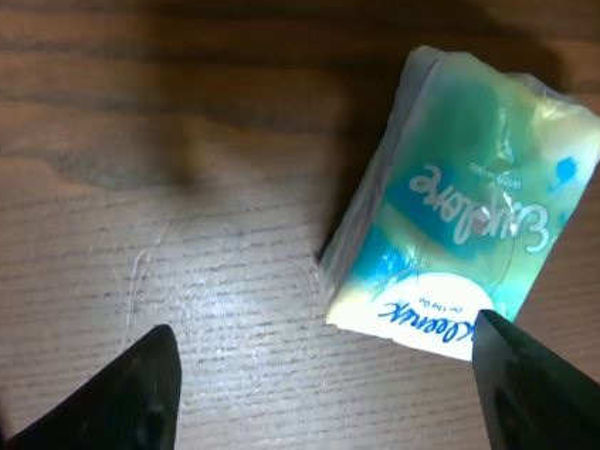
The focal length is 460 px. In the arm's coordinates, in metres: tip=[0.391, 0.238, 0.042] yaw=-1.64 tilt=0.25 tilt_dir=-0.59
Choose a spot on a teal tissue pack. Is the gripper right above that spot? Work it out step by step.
Teal tissue pack: at (494, 145)
Going straight down, the gripper lands at: (295, 272)
Gap right in the picture ≈ 0.045 m
Gap up in the picture ≈ 0.042 m
Picture right, in the arm's axes = (cos(yaw), sin(yaw)) = (cos(-1.64), sin(-1.64)) = (-0.069, -0.998)
Picture up, in the arm's axes = (-sin(yaw), cos(yaw)) = (0.998, -0.069)
Move = gap right · picture right + gap up · picture up = 0.045 · (-0.069, -0.998) + 0.042 · (0.998, -0.069) = (0.039, -0.048) m
New position = tip + move = (0.391, 0.238) + (0.039, -0.048) = (0.430, 0.190) m
Length of the move = √(0.039² + (-0.048)²) = 0.062 m
Lined up (within 0.02 m)? 0.062 ≥ 0.02, so no
